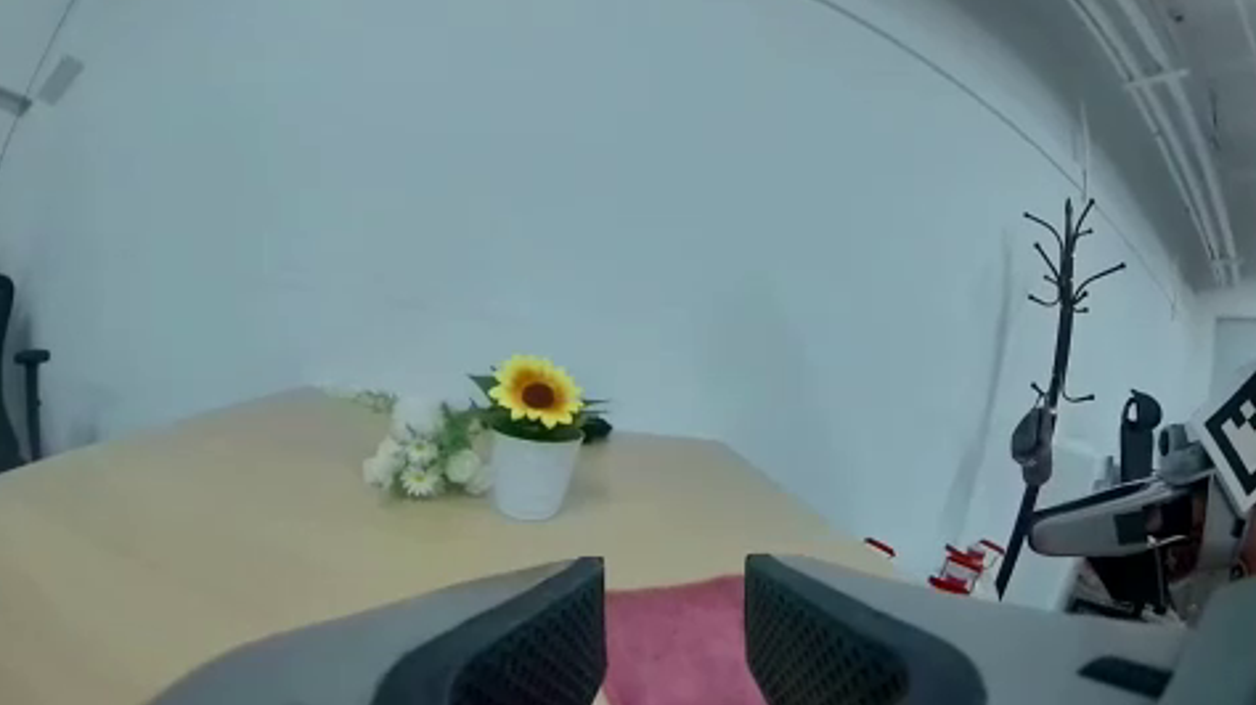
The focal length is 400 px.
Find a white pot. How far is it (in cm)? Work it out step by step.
Position in the image: (533, 473)
Opposite edges: (492, 475), (569, 480)
Apparent size = sqrt((569 - 492)**2 + (480 - 475)**2) = 77 px
Physical size ~ 8.3 cm
Distance = focal length * physical size / apparent size = 400 * 8.3 / 77 = 43.1 cm
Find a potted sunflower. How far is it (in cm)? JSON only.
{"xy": [539, 409], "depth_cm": 39.5}
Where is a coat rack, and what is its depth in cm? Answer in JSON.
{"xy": [1034, 438], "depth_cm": 104.0}
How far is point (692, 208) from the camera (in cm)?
92.8
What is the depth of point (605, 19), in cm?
82.1
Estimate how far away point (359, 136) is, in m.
0.708
